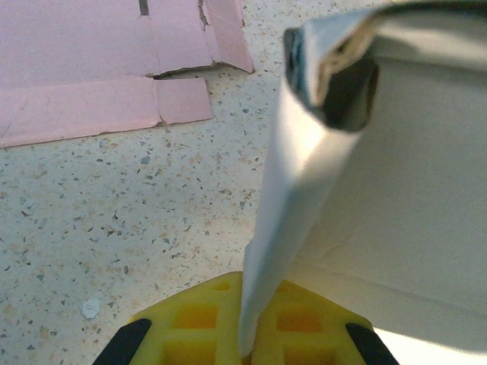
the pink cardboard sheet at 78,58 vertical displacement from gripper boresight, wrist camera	up by 6.0 centimetres
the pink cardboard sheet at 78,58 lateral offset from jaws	left by 9.0 centimetres
